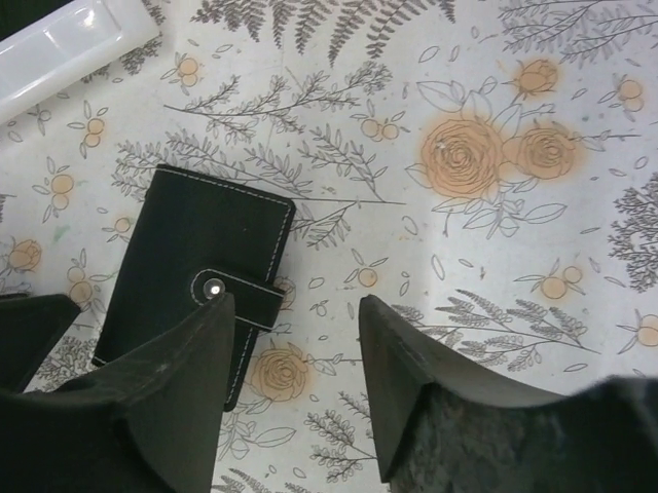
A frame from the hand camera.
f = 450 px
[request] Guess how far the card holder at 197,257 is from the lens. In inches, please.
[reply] 8.3 in.
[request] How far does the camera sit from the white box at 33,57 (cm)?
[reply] 19.9 cm.
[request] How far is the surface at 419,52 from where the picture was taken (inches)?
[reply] 9.2 in.
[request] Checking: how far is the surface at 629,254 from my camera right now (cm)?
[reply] 22.0 cm.
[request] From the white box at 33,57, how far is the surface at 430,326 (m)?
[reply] 0.228 m.
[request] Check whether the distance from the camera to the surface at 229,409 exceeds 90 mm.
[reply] Yep.
